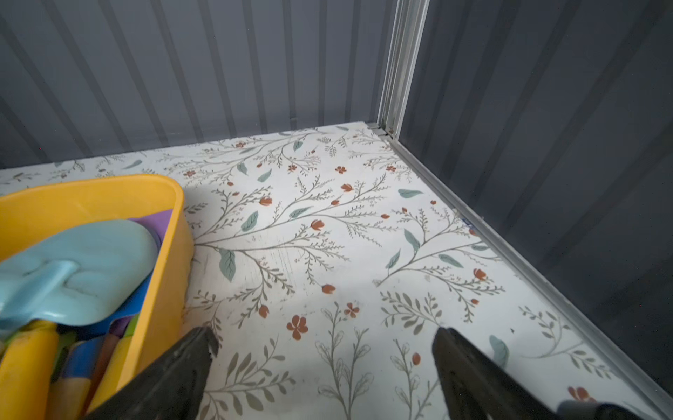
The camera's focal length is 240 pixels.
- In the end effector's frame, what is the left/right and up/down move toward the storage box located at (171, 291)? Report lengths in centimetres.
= left 11.0, then down 3.7
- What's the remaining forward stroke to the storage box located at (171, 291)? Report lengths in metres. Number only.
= 0.060
